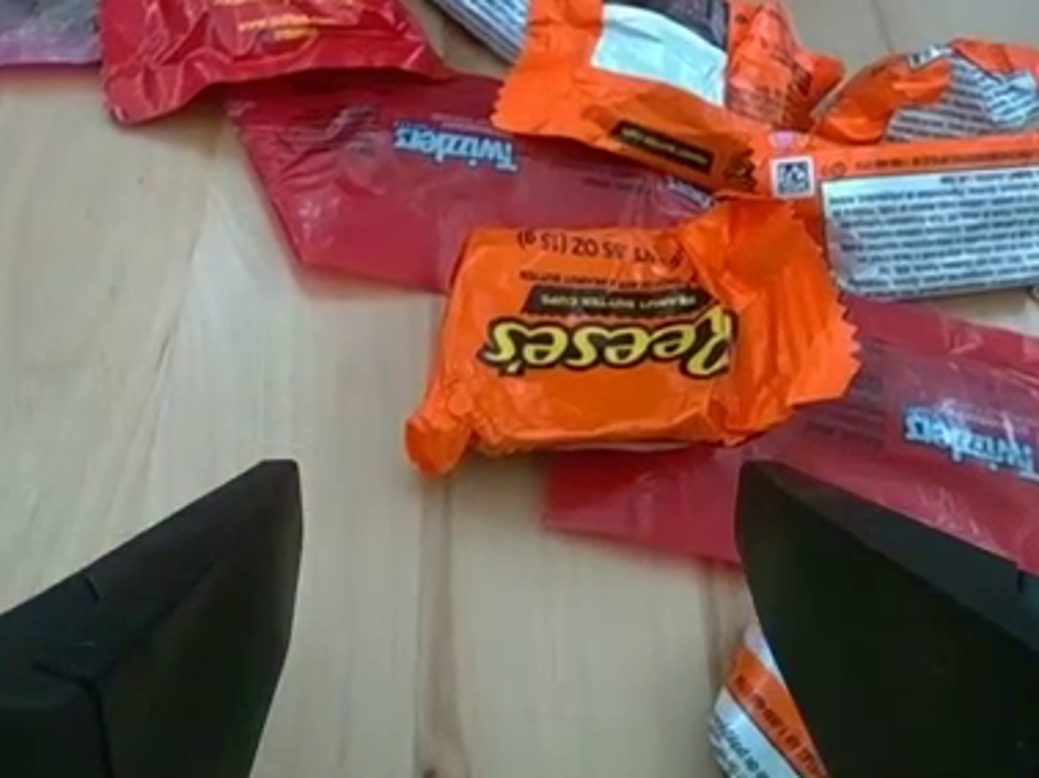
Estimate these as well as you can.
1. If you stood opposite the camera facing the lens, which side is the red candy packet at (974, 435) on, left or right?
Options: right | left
left
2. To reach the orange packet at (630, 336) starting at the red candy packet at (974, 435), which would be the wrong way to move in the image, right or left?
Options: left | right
right
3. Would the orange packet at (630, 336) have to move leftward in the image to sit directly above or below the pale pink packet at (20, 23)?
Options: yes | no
yes
